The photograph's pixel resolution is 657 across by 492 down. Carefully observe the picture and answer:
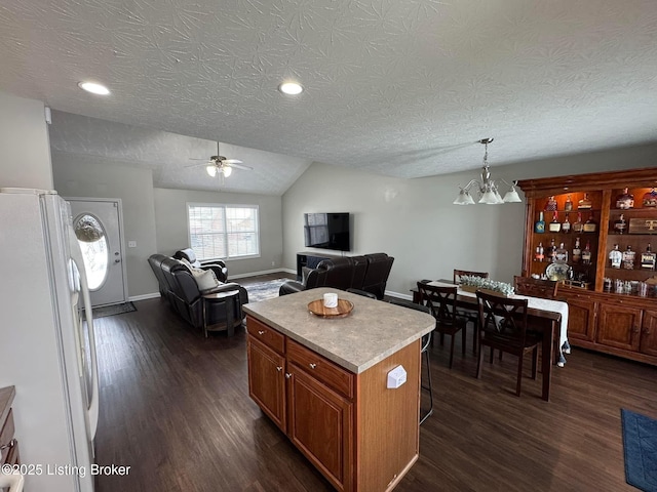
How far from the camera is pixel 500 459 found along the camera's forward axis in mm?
1801

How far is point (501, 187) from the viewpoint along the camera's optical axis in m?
4.26

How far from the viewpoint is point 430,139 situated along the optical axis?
284cm

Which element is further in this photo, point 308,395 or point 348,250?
point 348,250

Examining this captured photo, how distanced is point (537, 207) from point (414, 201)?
6.69ft

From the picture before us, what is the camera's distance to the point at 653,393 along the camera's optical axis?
8.13 feet

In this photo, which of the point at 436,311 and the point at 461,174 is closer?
the point at 436,311

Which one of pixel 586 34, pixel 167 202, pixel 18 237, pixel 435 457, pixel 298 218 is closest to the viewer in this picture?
pixel 18 237

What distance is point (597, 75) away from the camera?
159cm

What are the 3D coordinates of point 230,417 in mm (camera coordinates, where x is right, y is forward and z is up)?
(-804, 2213, -1410)

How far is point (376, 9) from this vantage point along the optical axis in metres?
1.09

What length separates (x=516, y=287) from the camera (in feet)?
11.8

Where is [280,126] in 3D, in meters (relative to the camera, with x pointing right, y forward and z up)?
(-0.43, 2.46, 1.09)

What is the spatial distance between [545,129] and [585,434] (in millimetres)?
2557

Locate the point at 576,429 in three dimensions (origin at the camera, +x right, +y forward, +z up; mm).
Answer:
(1884, 2051, -1400)

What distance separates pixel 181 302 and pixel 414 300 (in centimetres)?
338

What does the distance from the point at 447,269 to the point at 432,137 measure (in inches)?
113

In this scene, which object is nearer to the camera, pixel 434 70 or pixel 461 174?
pixel 434 70

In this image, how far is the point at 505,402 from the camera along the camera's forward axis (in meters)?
2.38

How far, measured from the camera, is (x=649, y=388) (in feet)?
8.34

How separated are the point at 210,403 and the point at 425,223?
4385 millimetres

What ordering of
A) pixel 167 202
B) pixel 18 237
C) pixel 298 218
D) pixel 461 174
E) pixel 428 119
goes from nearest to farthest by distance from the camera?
pixel 18 237 → pixel 428 119 → pixel 461 174 → pixel 167 202 → pixel 298 218

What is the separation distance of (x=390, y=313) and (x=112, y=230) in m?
5.68
